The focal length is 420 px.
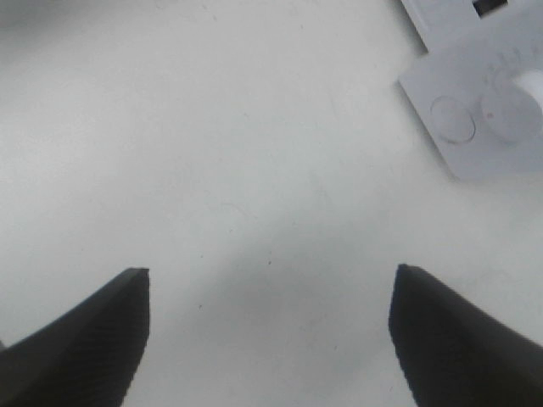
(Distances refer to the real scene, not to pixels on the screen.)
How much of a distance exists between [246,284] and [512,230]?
0.222 m

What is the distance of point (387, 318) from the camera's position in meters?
0.307

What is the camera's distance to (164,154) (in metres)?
0.272

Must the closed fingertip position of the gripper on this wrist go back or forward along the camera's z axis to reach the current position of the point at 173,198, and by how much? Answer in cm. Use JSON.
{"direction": "forward", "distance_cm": 15.0}

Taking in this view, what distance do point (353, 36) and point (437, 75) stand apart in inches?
3.01

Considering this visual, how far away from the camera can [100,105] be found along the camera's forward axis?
0.266m

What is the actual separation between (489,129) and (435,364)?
201 millimetres

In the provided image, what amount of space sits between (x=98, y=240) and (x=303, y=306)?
0.456 feet

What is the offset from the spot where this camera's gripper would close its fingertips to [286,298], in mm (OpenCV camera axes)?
(10, 44, 167)

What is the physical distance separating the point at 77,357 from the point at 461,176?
285mm

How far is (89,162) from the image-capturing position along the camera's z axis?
0.261m

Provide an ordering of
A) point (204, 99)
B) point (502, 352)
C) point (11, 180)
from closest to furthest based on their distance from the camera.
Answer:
point (502, 352) < point (11, 180) < point (204, 99)

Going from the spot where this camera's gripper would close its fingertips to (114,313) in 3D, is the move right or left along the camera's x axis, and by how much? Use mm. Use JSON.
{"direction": "left", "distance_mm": 35}

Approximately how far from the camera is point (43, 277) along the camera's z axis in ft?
0.819

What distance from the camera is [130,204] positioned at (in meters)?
0.263

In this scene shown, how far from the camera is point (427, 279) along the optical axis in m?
0.107

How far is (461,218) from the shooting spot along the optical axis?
1.090 feet

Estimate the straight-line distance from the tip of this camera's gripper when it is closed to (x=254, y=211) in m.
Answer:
0.167

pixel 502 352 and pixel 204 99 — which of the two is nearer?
pixel 502 352

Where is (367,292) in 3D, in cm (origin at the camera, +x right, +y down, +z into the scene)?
(6.9, 7.5, 30.5)

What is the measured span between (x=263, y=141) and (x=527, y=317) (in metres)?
0.255

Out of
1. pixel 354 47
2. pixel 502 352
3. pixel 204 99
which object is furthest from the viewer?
pixel 354 47

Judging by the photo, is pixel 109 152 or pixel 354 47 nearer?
pixel 109 152

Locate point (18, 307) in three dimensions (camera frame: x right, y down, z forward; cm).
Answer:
(-14.6, 6.9, 24.7)

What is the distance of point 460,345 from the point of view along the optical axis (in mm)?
85

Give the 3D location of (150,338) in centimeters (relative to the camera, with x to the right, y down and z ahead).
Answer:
(-7.5, 9.3, 26.3)
